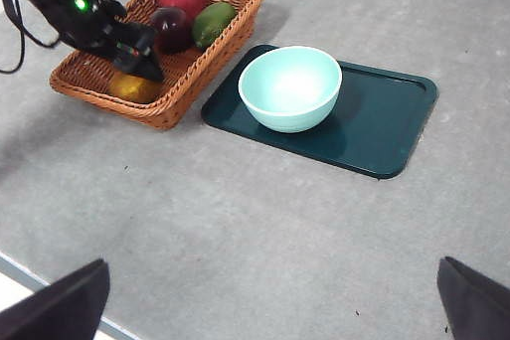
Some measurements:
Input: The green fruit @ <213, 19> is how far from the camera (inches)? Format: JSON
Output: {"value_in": 24.3}
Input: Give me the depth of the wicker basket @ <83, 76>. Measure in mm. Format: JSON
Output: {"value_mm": 615}
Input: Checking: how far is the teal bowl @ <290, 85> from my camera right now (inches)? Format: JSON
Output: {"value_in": 22.3}
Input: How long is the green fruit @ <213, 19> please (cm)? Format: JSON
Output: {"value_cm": 7.2}
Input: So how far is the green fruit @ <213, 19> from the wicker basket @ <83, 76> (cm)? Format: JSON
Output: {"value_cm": 19.4}
